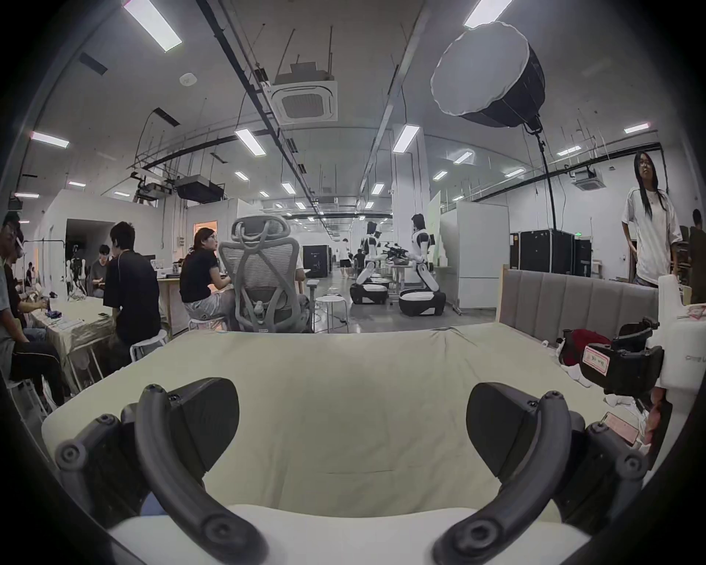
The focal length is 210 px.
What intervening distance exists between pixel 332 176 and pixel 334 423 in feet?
26.713

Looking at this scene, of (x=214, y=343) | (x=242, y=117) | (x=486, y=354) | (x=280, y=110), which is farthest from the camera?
(x=242, y=117)

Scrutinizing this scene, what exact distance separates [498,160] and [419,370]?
8.686m

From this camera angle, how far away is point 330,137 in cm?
554.8

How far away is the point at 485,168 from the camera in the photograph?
6.052 metres

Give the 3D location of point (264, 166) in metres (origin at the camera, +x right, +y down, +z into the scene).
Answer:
(-3.100, -4.084, 6.174)

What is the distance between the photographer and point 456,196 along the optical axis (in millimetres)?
6858

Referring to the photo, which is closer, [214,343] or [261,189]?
[214,343]

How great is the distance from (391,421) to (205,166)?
26.561 ft

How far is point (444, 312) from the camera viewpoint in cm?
311.8

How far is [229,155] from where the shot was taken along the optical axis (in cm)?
541.9

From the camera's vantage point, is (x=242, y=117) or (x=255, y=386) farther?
(x=242, y=117)

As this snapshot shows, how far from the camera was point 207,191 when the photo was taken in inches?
200.10

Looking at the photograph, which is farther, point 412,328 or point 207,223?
point 207,223

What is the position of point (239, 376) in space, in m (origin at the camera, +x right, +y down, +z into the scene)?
(-0.410, 0.336, 0.637)

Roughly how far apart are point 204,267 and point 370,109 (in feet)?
16.892

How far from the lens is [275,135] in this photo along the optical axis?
350.4 cm

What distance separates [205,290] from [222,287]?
143mm

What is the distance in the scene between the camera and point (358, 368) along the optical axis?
2.431ft

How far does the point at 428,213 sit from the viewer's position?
3.999 metres

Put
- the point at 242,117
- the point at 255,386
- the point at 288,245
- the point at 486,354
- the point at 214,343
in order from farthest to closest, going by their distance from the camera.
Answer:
the point at 242,117 > the point at 288,245 > the point at 214,343 > the point at 486,354 > the point at 255,386

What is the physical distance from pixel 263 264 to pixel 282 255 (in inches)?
5.21

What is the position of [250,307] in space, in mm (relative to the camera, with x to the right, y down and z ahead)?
(-639, 149, 1194)
